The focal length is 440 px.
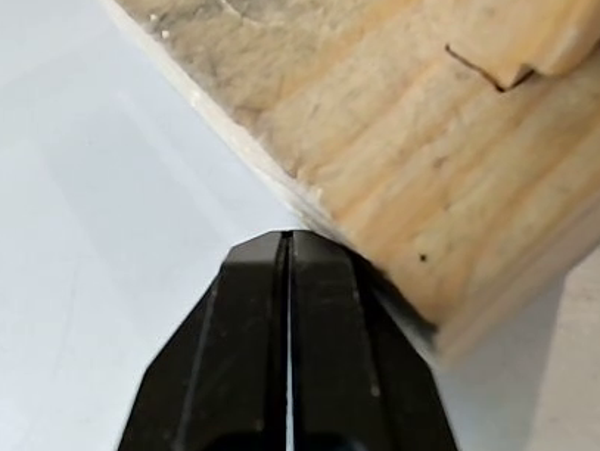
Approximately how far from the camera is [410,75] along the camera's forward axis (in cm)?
8.5

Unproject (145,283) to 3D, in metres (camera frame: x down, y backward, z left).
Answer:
(0.016, -0.120, 0.042)

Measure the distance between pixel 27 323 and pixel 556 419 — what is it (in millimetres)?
130

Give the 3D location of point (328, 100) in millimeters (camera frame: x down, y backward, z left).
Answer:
(-24, -87, -5)

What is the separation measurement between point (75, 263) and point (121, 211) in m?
0.020

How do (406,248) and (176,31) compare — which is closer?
(406,248)

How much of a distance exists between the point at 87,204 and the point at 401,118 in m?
0.102

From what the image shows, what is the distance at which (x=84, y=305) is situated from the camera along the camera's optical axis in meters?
0.121

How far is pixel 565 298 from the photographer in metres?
0.101

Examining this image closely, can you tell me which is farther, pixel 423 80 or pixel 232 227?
pixel 232 227

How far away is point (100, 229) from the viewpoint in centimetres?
13.2

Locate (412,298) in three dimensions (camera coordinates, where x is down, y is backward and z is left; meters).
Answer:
(0.011, -0.070, -0.017)

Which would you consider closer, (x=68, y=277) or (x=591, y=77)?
(x=591, y=77)

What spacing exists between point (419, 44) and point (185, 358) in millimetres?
72

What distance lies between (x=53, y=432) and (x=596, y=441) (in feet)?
0.386

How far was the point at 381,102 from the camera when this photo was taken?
84mm

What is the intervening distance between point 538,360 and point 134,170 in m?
0.120

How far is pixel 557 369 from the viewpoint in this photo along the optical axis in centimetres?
9.6

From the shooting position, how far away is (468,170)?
0.076m

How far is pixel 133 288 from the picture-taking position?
120 mm

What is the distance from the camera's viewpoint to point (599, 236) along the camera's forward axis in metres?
0.096
